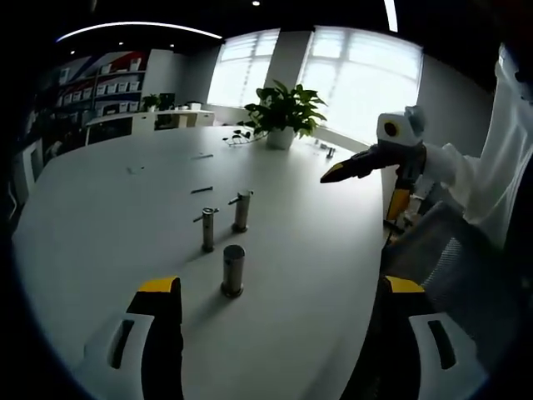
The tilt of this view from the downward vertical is 61 deg.
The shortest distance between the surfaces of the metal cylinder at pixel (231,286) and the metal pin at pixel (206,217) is 55 millimeters.
